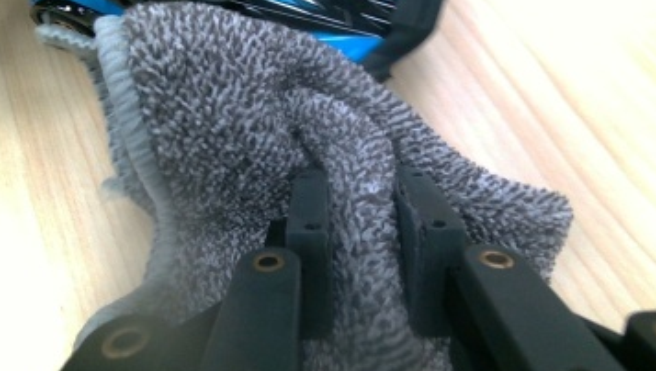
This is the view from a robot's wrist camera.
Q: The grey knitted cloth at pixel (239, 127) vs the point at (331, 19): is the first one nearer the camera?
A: Yes
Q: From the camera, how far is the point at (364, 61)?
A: 0.108m
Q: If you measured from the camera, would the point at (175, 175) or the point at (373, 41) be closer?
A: The point at (175, 175)
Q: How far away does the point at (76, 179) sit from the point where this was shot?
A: 0.133m
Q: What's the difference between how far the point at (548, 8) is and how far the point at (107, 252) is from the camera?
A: 0.032m
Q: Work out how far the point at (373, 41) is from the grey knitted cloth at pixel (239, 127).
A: 0.055m
